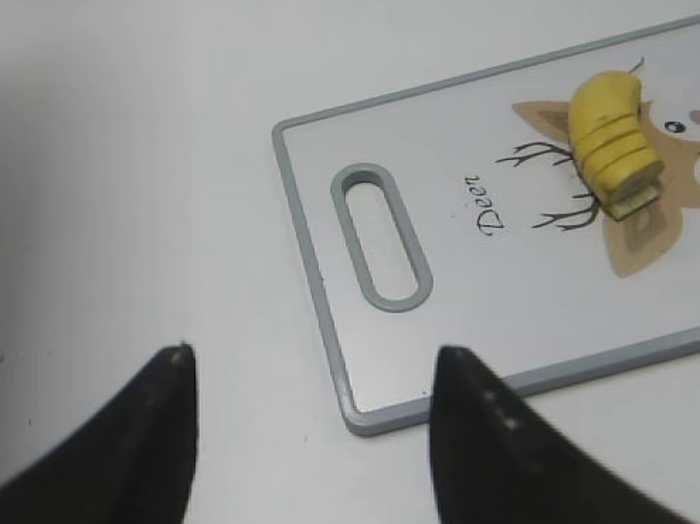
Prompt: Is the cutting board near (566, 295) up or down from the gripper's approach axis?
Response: down

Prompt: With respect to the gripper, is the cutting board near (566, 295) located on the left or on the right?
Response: right

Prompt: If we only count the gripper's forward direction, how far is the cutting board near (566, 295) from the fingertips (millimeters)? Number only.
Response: 227

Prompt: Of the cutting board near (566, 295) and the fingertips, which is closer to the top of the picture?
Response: the cutting board near (566, 295)

